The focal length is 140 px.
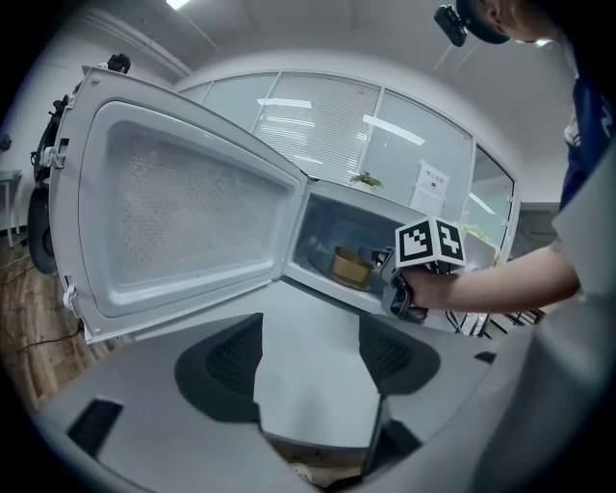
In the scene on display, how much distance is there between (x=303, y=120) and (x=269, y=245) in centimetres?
140.9

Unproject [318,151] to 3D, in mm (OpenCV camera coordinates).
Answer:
(72, -819, 1129)

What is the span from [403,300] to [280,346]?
20.5 centimetres

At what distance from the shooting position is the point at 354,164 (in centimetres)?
110.3

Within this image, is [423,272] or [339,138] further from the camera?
[339,138]

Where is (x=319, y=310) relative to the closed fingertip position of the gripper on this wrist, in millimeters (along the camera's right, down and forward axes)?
(11, 82, 178)

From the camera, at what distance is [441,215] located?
3.424 feet

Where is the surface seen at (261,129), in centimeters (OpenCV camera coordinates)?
(-47.4, -114.0, 115.7)

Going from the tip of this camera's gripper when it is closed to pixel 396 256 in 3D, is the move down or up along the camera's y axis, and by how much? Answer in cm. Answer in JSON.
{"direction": "up", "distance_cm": 3.7}

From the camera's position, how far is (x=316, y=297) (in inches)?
13.24

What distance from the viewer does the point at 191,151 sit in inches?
4.02

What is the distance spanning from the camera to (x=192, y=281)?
0.16 meters

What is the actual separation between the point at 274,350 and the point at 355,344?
0.457ft

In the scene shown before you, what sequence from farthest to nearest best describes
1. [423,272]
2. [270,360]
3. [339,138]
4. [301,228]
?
1. [339,138]
2. [301,228]
3. [423,272]
4. [270,360]

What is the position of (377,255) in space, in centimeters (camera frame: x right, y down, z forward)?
(13.3, 1.9, 26.9)

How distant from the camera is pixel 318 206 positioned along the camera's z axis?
0.45 m

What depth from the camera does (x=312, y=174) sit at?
46.10 inches

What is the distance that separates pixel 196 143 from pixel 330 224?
1.666ft

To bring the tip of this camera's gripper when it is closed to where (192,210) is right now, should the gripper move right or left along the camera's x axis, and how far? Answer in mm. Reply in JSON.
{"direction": "left", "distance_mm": 137}

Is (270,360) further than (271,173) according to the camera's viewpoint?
No

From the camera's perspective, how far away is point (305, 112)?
3.527ft

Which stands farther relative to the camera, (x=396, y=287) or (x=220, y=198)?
(x=396, y=287)

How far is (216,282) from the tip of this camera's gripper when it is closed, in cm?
16.2

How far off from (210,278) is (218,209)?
3.87 inches

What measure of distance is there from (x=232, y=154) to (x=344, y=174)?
3.843 ft

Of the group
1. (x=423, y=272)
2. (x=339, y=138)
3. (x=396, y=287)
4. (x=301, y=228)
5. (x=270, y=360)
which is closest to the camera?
(x=270, y=360)

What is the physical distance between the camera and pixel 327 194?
30.2 cm
